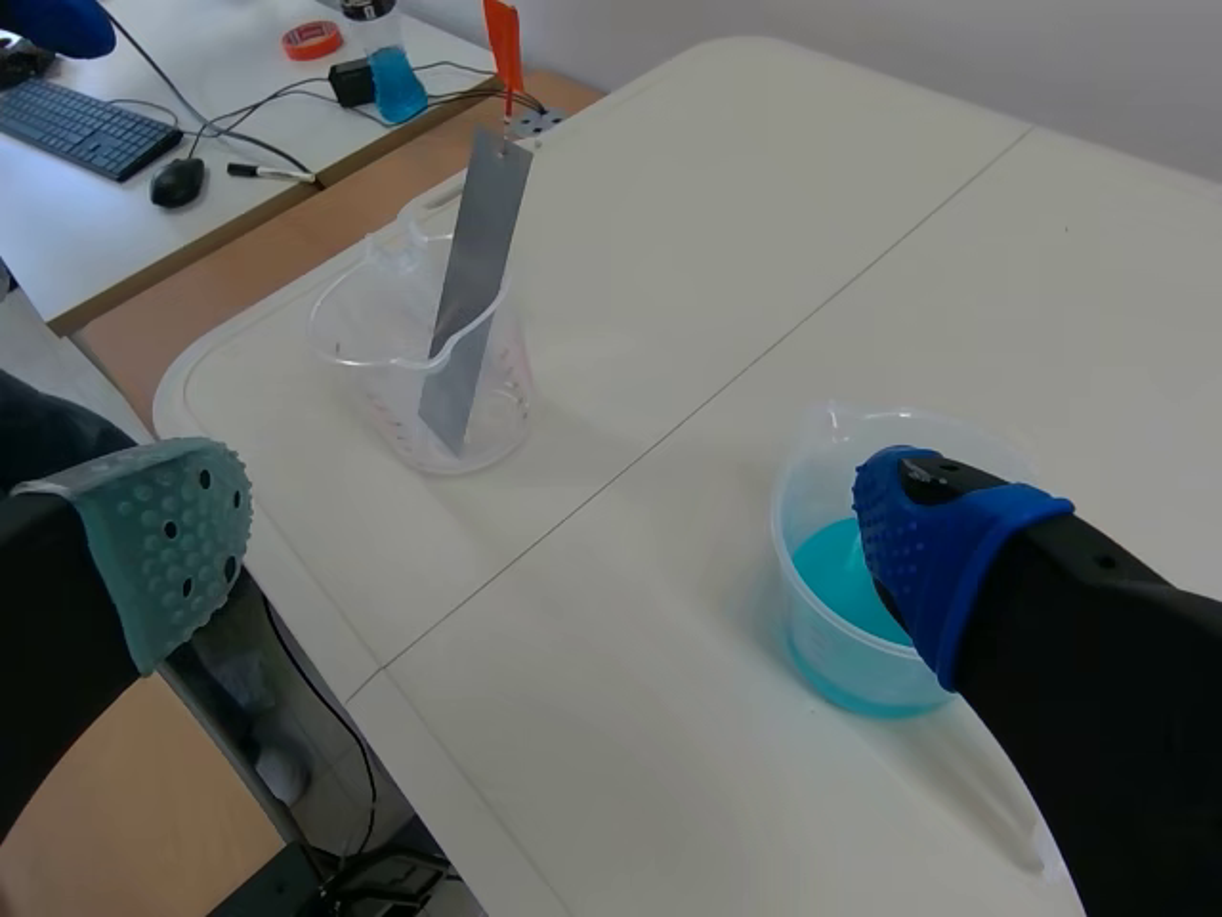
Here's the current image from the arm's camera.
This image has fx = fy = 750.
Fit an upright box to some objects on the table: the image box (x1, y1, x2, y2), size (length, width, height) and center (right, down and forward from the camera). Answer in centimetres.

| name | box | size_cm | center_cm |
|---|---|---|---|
| clear plastic beaker | [307, 218, 533, 474] | [10.3, 7.9, 9.1] | [-8.7, -4.7, 35.9] |

